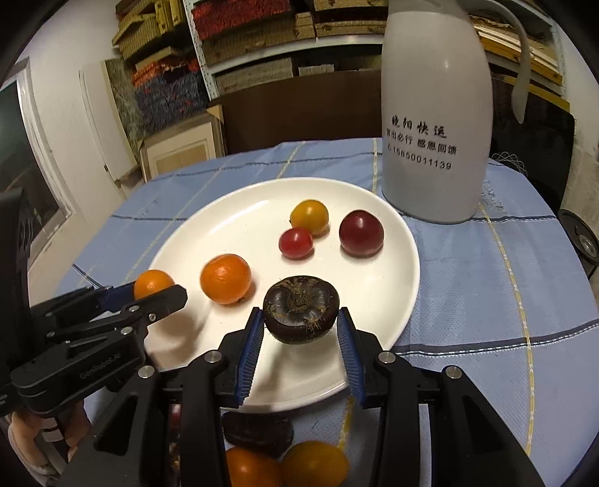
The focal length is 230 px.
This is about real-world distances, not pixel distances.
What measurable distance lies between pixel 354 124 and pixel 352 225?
884mm

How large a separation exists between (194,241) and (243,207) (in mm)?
75

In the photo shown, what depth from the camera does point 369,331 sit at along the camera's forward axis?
0.149 m

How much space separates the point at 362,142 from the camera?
0.412m

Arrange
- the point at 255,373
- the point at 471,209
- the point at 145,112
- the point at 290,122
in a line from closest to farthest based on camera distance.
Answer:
the point at 255,373, the point at 471,209, the point at 290,122, the point at 145,112

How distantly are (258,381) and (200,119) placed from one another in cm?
119.2

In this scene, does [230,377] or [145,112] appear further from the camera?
[145,112]

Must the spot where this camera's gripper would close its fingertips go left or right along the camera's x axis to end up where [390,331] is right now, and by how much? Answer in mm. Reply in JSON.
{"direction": "right", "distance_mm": 53}

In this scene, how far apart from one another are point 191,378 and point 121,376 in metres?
0.050

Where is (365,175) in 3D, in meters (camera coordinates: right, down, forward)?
(0.098, -0.120, 0.324)

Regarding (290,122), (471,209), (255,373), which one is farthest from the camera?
(290,122)

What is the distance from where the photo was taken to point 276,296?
4.71 inches

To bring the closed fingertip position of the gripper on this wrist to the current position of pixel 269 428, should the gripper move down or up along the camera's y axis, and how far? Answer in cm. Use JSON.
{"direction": "down", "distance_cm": 5.9}

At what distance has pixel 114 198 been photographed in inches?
39.95

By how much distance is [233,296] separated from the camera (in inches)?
7.07

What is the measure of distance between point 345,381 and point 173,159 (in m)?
1.354

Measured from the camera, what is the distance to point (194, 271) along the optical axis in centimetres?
23.4

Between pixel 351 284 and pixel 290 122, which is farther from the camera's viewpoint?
pixel 290 122

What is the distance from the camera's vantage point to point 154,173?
1135 mm

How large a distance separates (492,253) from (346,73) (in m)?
0.918

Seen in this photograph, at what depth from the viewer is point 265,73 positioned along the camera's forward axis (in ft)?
2.665

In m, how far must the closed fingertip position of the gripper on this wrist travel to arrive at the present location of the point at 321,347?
0.041

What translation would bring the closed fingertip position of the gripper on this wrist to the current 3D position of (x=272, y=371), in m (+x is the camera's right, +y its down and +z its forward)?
(-0.021, 0.045, 0.018)

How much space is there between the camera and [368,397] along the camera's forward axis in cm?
6.1

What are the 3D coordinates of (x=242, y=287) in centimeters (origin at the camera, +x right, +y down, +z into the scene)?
(-4.7, 2.5, 18.1)

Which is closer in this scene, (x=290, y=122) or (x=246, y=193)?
(x=246, y=193)

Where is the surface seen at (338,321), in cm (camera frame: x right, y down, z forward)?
(2.0, 3.6, 11.9)
